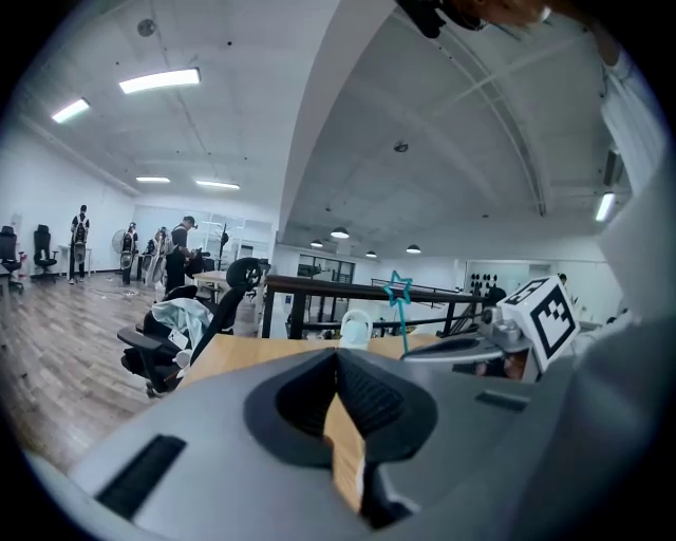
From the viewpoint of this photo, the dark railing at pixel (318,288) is 0.8 meters away.
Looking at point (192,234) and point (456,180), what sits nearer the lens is point (456,180).
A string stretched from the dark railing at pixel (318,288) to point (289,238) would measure 5.7 meters.
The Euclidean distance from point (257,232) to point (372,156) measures 4.0 meters.
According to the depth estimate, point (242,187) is 4.2 meters from the camera.
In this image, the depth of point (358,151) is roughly 2.8 meters.
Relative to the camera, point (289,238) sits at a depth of 6.1 meters.
